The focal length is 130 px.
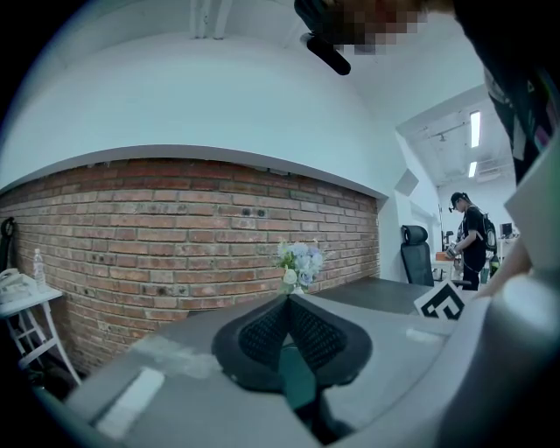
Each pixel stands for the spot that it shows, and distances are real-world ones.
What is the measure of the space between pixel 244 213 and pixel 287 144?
37.8 centimetres

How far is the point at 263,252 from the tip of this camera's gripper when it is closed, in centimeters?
51.0

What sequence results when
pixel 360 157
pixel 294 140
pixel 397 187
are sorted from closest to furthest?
1. pixel 294 140
2. pixel 360 157
3. pixel 397 187

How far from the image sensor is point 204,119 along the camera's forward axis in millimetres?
416

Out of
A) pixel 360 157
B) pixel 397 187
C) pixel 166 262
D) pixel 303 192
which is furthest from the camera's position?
pixel 397 187

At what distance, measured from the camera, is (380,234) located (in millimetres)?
992

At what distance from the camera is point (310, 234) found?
0.717 m

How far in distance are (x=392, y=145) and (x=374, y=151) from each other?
0.182 meters

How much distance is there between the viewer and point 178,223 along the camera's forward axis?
470mm

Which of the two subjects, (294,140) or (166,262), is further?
(294,140)

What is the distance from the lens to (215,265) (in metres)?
0.516

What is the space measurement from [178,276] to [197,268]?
3.61 inches

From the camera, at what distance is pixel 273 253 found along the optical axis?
62.3 centimetres

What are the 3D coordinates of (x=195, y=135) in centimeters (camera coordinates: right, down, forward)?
(-33.7, -35.8, 40.1)

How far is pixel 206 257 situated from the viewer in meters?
0.504

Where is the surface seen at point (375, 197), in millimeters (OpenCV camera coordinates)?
(790, -247, 965)

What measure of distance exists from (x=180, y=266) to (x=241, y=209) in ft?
1.180

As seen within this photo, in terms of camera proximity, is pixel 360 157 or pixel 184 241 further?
pixel 360 157

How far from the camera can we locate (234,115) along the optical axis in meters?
0.470

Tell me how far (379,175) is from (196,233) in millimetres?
1292

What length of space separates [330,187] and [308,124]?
1.336ft

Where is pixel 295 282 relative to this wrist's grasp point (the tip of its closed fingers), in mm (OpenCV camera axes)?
(28, 99, 233)

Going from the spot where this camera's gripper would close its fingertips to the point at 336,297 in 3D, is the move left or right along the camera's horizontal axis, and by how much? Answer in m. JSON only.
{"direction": "right", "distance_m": 0.272}

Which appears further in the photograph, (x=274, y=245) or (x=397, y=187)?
(x=397, y=187)

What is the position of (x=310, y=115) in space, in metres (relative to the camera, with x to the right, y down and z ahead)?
(0.171, -0.677, 0.652)

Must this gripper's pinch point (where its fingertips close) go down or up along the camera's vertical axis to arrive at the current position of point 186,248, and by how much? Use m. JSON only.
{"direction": "down", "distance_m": 0.036}

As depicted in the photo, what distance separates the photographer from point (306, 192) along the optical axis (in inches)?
29.01
